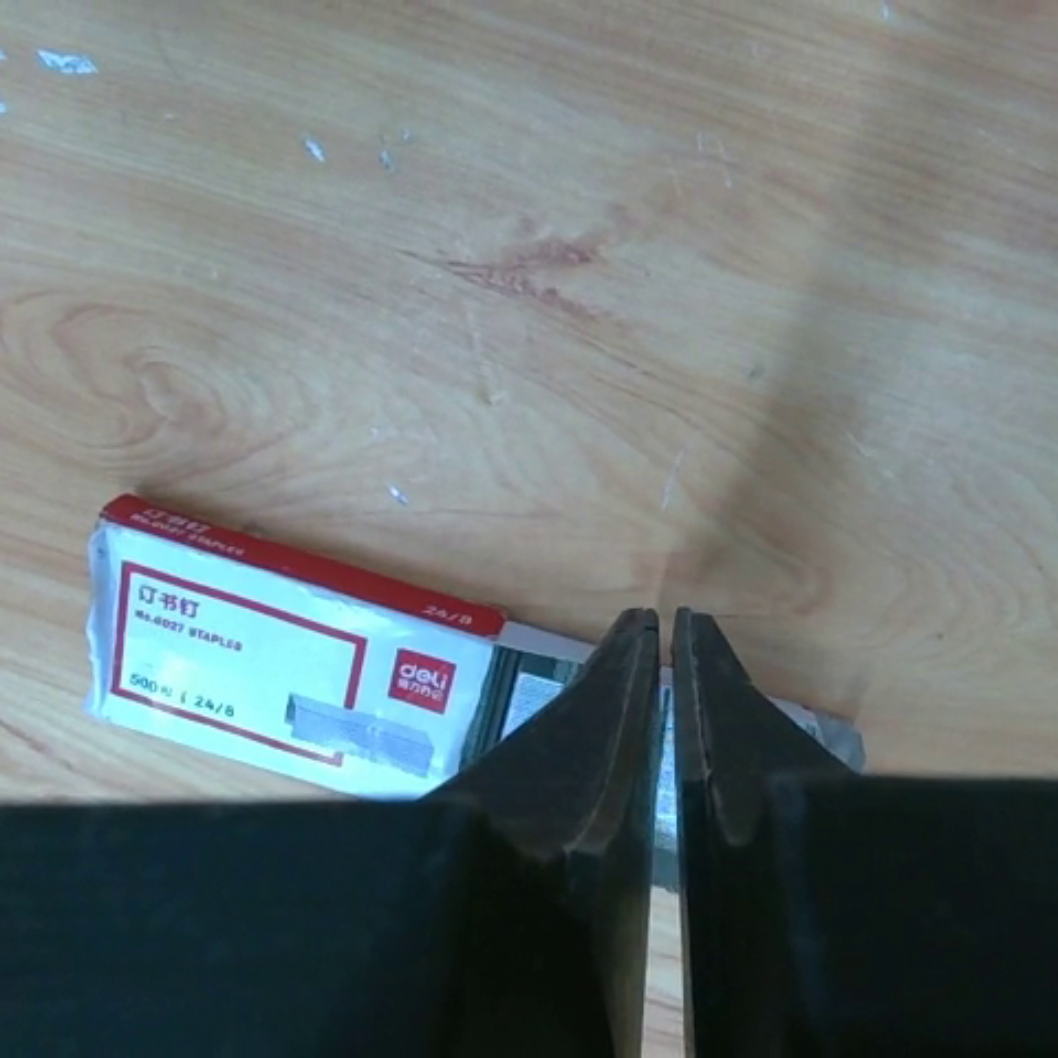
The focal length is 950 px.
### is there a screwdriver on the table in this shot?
No, there's no screwdriver in view.

### From this vantage point, how far off is the red-and-white box at (281, 640), in centimetres?
15.7 cm

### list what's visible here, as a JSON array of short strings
["red and white staples box", "dark item with pale labels, partly hidden", "black gripper jaws", "wood-grain surface"]

### How long is the red-and-white box at (281, 640) at its longest point, in centimetres?
6.6 cm

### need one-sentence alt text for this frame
Black gripper jaws over a wood-grain surface with a red and white Deli staples box and a partly hidden dark item beside it.

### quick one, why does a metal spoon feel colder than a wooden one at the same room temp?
Metal conducts heat away from your skin much faster than wood does, so it feels colder.

